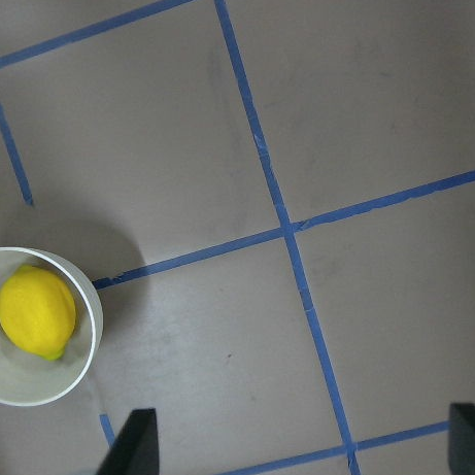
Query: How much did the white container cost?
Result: Can't tell from the photo.
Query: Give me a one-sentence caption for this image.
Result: A yellow lemon-like object sits in a white round container on a tiled surface with blue lines.
Query: Sideways move to line up with the lemon near (37, 310), please. Measure in meters. Answer in JSON. Positive means left.
Result: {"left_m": 0.22}
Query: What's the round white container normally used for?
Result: Holding food, drink or small items.
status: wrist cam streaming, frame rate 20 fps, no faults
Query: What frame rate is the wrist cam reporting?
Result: 20 fps
